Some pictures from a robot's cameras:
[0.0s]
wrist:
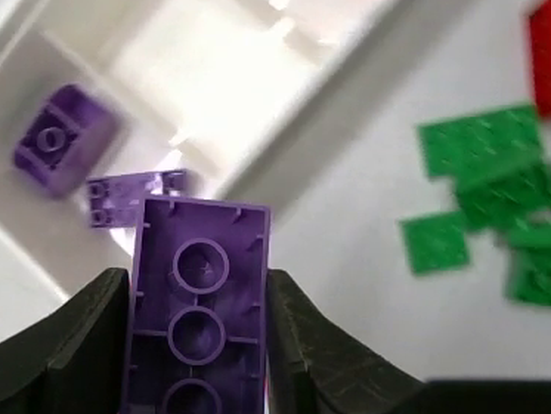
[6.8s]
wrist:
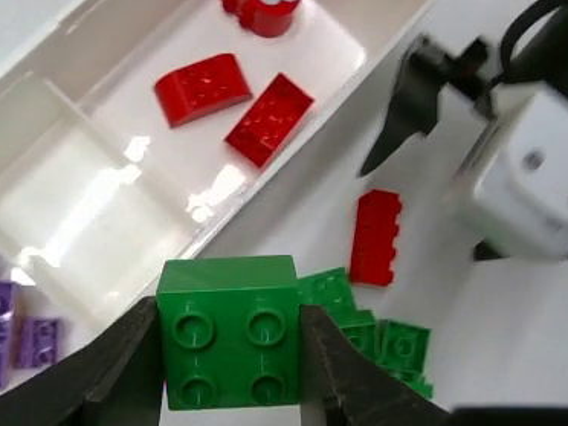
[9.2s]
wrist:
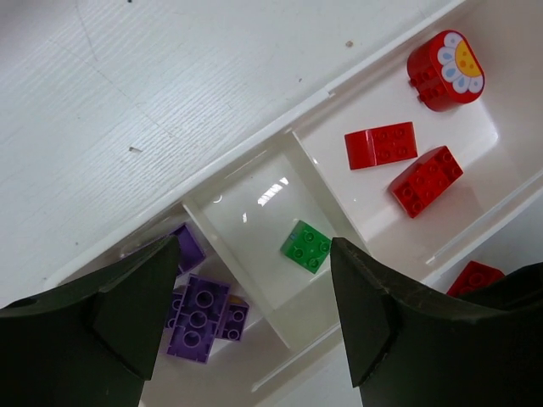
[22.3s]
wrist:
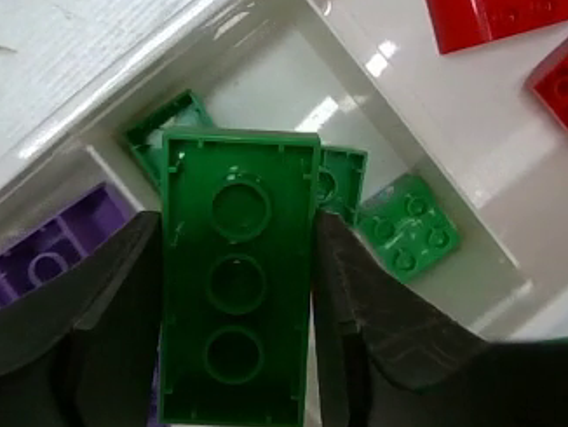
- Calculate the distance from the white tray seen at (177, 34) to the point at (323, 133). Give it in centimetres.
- ~10.7 centimetres
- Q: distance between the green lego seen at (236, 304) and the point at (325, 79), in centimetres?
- ~16.1 centimetres
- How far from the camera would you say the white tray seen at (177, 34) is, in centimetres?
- ~19.2 centimetres
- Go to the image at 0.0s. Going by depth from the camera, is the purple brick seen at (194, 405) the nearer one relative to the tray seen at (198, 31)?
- yes
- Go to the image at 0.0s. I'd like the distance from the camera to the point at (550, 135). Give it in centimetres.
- ~34.3 centimetres
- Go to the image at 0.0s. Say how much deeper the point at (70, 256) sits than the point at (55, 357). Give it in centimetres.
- ~21.9 centimetres
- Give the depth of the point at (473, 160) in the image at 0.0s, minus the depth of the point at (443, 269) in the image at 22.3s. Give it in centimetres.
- 5.7 centimetres
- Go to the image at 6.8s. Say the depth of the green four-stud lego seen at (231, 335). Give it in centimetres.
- ~13.1 centimetres
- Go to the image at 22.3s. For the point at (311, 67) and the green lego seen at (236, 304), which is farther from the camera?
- the point at (311, 67)
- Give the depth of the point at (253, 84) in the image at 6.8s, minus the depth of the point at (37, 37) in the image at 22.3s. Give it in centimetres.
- 15.8 centimetres
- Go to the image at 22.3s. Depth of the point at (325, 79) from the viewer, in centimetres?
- ~28.4 centimetres
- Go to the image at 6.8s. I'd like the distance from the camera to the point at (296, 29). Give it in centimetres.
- ~44.7 centimetres
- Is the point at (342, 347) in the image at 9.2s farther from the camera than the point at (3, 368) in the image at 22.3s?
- yes
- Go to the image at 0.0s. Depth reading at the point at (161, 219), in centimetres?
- ~13.5 centimetres
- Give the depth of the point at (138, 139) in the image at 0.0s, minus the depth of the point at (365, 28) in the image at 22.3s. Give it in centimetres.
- 7.4 centimetres
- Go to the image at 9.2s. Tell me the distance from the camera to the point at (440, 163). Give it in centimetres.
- ~29.2 centimetres
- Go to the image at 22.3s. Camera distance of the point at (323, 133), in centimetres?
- ~28.7 centimetres
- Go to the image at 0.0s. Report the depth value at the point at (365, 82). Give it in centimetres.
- ~35.1 centimetres
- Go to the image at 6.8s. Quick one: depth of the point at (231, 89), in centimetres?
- ~41.2 centimetres
